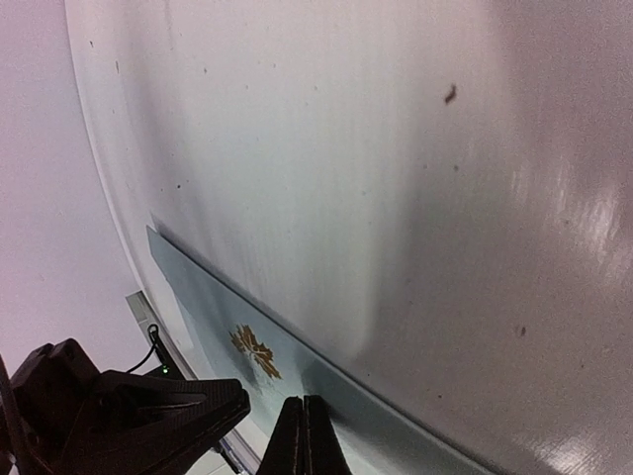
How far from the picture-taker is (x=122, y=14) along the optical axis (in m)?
0.110

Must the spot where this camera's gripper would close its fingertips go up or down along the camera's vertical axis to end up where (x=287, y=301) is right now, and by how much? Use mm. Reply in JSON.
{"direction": "up", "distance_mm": 36}

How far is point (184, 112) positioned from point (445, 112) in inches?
3.16

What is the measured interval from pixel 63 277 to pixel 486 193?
643mm

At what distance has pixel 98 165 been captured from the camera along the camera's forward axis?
1.474 feet

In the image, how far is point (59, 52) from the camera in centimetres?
36.0

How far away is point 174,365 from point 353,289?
49.9 centimetres

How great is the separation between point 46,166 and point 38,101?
4.08 inches

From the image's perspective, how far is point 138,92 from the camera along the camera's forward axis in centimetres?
12.3

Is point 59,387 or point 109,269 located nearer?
point 59,387

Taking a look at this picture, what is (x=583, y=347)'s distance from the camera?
2.9 cm

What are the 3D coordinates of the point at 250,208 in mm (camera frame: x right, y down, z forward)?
(-14, -7, 80)

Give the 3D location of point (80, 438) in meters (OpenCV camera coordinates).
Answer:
(-0.092, 0.081, 0.099)

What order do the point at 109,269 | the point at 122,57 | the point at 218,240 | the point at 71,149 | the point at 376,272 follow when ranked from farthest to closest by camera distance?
the point at 109,269
the point at 71,149
the point at 122,57
the point at 218,240
the point at 376,272

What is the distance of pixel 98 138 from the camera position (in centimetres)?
31.8

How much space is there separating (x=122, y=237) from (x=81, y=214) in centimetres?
8.5

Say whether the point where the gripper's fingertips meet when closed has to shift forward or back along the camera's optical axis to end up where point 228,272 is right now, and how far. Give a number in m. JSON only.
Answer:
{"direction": "forward", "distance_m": 0.018}

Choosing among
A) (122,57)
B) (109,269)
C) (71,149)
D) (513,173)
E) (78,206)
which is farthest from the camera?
(109,269)

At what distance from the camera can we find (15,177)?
0.381m

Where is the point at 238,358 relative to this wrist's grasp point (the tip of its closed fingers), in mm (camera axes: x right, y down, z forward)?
(-32, 3, 55)

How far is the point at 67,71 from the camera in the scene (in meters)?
0.381

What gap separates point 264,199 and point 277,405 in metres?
0.101

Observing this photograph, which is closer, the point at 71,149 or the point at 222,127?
the point at 222,127

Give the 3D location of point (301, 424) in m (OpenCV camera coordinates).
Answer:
(-0.002, 0.046, 0.076)

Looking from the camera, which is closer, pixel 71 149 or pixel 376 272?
pixel 376 272

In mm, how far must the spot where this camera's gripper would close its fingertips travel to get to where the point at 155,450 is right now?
69

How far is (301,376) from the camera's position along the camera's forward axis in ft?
0.315
